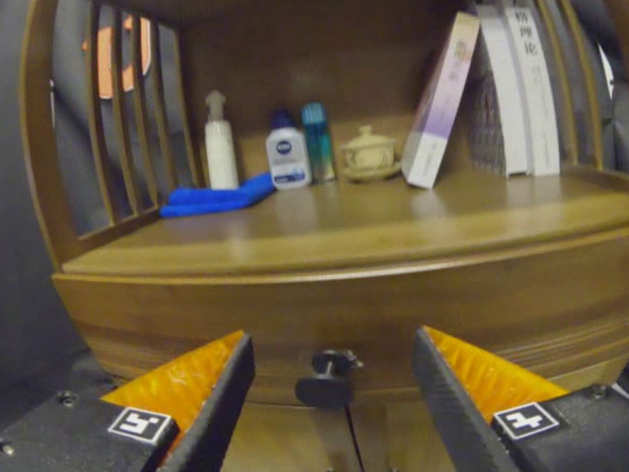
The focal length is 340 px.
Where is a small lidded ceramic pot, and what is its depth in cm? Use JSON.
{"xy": [369, 152], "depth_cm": 50.6}
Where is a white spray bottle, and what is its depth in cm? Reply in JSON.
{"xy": [221, 142], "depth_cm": 54.5}
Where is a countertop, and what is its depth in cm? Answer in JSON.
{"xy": [369, 223], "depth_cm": 27.9}
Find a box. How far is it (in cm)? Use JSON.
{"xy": [440, 102], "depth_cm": 38.5}
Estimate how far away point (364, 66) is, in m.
0.539
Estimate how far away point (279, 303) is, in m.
0.208
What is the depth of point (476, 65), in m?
0.395
